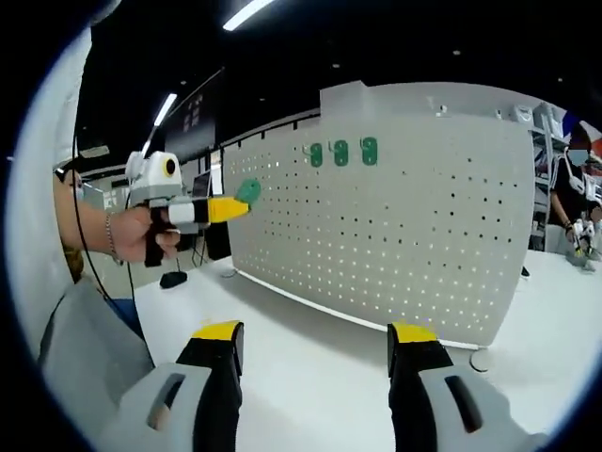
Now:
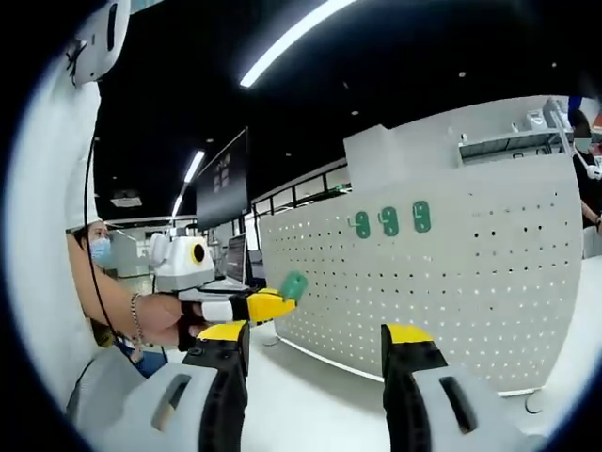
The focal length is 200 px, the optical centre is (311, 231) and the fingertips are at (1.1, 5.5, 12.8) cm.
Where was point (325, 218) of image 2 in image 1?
[283, 148]
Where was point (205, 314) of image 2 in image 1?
[171, 216]
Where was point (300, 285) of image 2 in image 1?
[254, 190]
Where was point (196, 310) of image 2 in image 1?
[163, 215]
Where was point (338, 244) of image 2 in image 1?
[293, 172]
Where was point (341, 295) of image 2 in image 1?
[293, 223]
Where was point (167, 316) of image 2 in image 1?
[138, 227]
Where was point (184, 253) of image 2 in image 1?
[158, 166]
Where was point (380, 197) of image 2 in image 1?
[334, 130]
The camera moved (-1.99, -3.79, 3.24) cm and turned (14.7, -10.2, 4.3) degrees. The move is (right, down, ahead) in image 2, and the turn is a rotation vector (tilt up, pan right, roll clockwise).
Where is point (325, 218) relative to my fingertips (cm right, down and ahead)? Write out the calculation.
In image 1: (283, 148)
Lens distortion: too large to triangulate
Depth ≈ 38.3 cm
Right of the camera = (x - centre x) * depth / focal length = (325 - 311) * 38.3 / 200 = 2.7 cm
Down from the camera = (y - centre y) * depth / focal length = (218 - 231) * 38.3 / 200 = -2.5 cm
From the fingertips = (right, down, depth) - fingertips = (2.7, -2.5, 38.3) - (1.1, 5.5, 12.8) = (1.6, -8.0, 25.5) cm
Would the fingertips close on that exact spot? no
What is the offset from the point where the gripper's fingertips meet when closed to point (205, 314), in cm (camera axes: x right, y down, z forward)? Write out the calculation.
In image 1: (171, 216)
Lens distortion: too large to triangulate
Depth ≈ 17.2 cm
Right of the camera ≈ -11.0 cm
Down from the camera ≈ 8.5 cm
From the fingertips = (right, down, depth) - fingertips = (-11.0, 8.5, 17.2) - (1.1, 5.5, 12.8) = (-12.1, 3.0, 4.4) cm
Would the fingertips close on that exact spot? no
